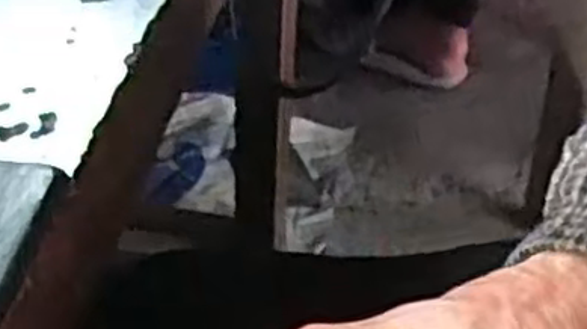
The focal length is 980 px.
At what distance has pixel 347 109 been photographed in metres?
1.381

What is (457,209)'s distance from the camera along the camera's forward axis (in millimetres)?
1217

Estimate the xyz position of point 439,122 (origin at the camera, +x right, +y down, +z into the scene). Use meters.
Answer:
(0.203, -0.058, 1.418)

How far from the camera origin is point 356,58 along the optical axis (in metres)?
1.378

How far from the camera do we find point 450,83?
4.684ft

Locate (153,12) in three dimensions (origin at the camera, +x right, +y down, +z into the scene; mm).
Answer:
(-48, -52, 334)

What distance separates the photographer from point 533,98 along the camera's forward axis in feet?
4.787

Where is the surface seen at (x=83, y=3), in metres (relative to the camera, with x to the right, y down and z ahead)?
(-0.074, -0.057, 0.339)

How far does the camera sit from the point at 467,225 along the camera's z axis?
1.189m

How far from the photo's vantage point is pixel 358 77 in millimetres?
1377

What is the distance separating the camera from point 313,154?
1.195m

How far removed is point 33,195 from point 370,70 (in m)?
1.177

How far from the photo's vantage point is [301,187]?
1203 millimetres
